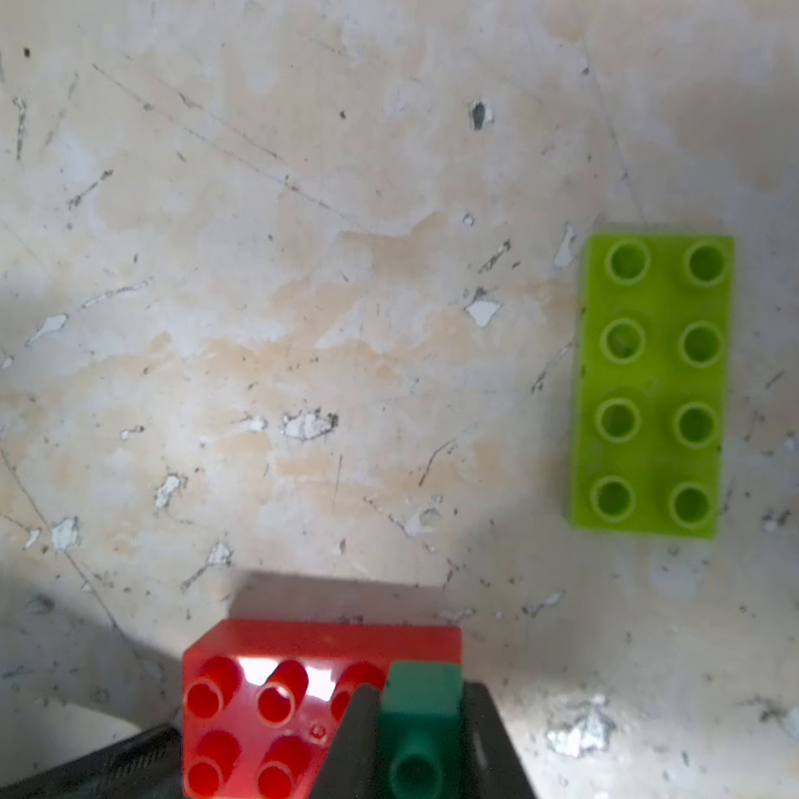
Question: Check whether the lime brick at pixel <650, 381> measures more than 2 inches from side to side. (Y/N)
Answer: N

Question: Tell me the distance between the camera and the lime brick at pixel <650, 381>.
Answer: roughly 4.2 inches

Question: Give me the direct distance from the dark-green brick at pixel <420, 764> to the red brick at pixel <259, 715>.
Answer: roughly 1.7 inches

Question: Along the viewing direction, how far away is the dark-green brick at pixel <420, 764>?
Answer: roughly 3.1 inches

